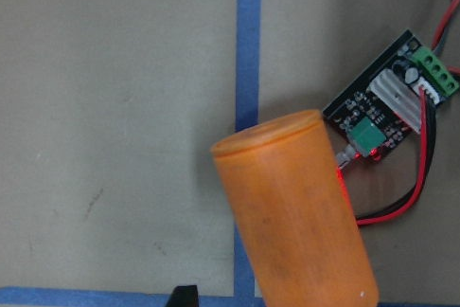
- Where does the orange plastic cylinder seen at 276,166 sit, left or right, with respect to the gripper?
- left
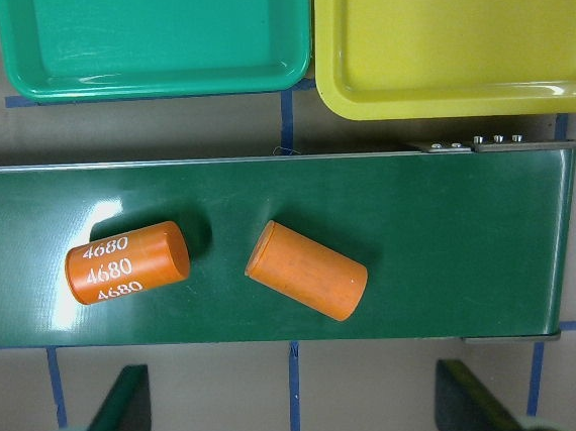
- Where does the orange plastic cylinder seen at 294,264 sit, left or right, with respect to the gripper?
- right
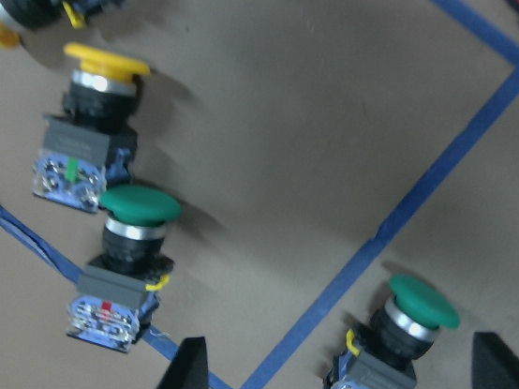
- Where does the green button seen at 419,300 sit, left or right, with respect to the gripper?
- right
